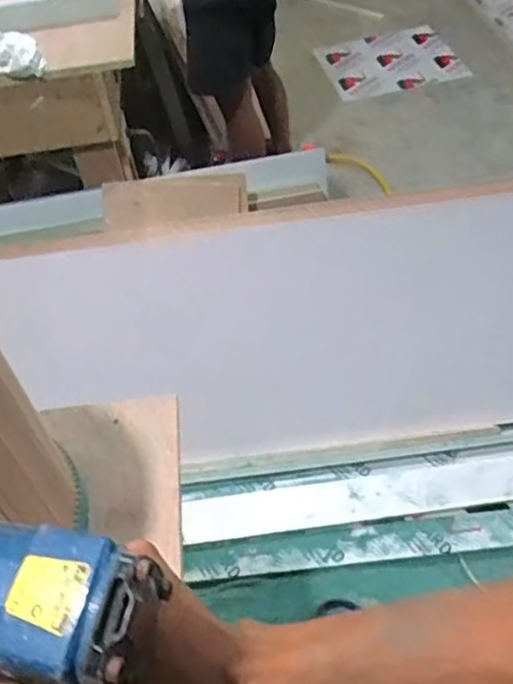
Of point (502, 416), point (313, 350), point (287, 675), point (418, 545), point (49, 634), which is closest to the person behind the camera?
point (49, 634)

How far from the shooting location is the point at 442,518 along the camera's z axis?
1.467 metres

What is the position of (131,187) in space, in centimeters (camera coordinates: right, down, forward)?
(-30.0, -37.2, 153.7)

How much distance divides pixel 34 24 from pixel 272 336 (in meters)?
1.000

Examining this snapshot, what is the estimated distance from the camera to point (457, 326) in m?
1.857

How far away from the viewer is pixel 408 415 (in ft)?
6.835

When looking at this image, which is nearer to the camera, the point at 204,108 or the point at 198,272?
the point at 198,272

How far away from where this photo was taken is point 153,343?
1817 millimetres

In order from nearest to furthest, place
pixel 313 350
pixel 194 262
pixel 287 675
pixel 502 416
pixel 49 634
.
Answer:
pixel 49 634
pixel 287 675
pixel 194 262
pixel 313 350
pixel 502 416

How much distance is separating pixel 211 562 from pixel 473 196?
0.989m

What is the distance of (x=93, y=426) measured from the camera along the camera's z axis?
2.475 feet

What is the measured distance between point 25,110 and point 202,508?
98.1 centimetres

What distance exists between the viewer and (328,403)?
202.8 centimetres

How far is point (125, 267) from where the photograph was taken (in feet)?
5.313

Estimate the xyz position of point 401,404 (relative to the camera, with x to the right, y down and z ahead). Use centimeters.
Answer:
(44.7, 19.3, 204.9)

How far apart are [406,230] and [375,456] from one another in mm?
540

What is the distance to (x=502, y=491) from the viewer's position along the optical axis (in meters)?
1.476

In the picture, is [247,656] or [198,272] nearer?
[247,656]

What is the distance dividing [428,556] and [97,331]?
0.993 meters

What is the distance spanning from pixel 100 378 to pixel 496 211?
3.666ft

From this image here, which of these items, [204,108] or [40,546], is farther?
[204,108]

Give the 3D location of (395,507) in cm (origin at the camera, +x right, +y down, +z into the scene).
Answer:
(30.9, 36.5, 148.1)

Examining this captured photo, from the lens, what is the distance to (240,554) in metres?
1.457
